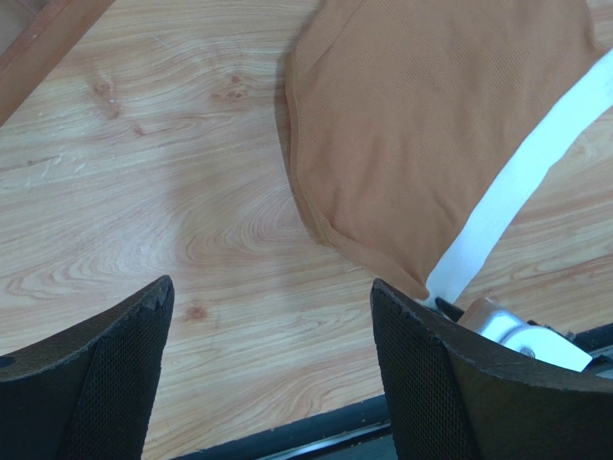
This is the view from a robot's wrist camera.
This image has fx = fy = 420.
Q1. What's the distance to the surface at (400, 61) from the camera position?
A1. The surface at (400, 61) lies at roughly 32.7 centimetres from the camera.

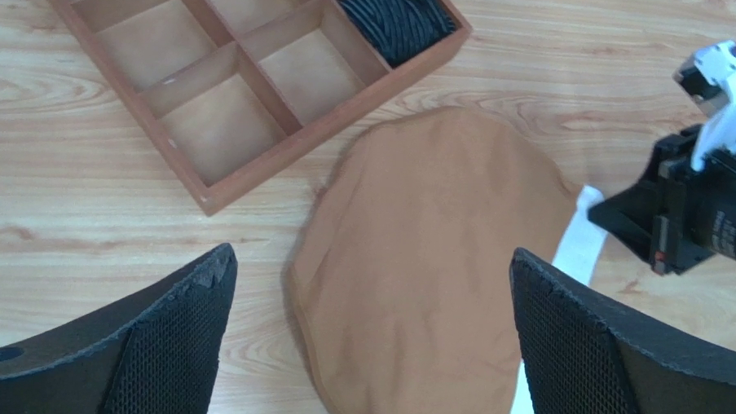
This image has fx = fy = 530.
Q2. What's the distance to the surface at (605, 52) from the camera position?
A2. The surface at (605, 52) lies at roughly 52.8 centimetres from the camera.

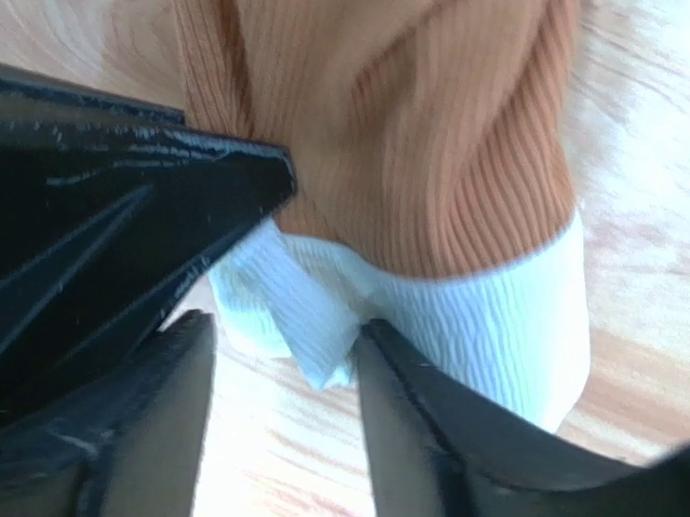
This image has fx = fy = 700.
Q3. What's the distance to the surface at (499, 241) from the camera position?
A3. The surface at (499, 241) lies at roughly 12.4 centimetres from the camera.

